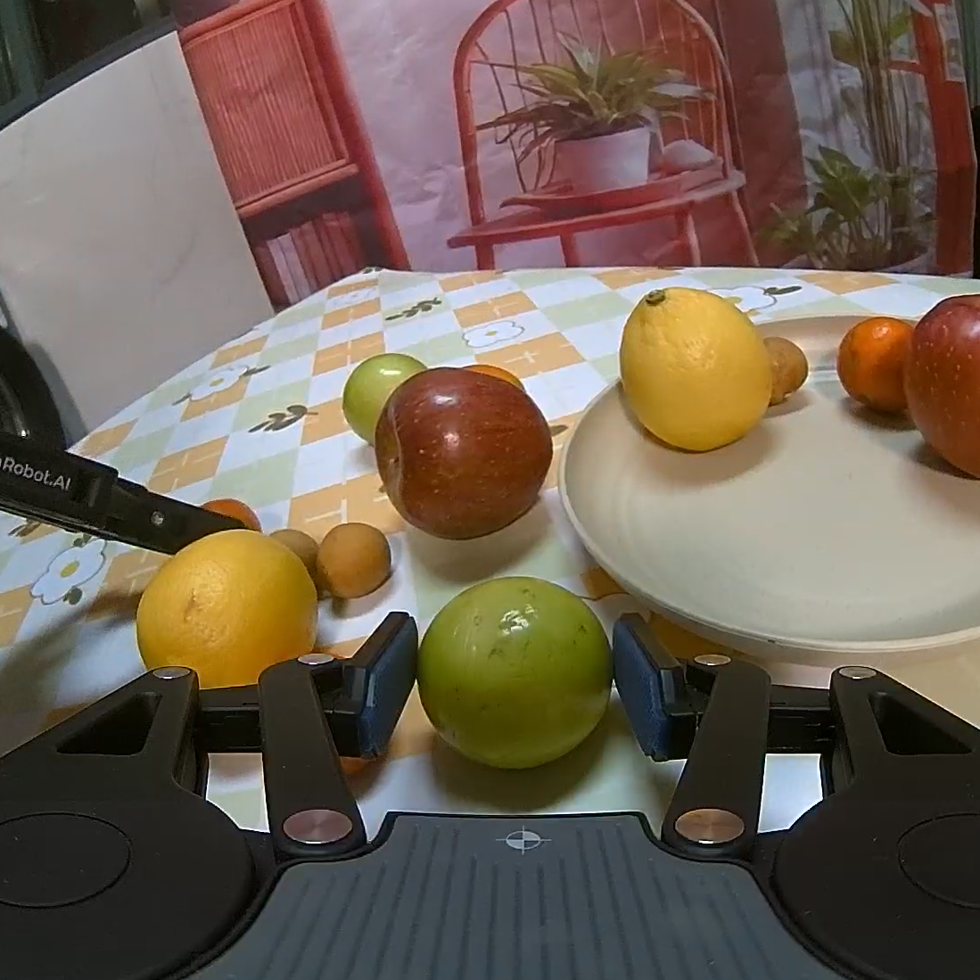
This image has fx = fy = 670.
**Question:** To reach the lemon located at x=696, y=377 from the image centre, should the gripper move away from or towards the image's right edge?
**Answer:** Towards

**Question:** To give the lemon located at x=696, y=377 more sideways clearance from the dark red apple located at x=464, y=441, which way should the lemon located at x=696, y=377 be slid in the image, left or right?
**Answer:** Right

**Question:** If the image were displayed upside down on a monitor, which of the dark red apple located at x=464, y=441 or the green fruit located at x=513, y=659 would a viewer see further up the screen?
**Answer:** The green fruit

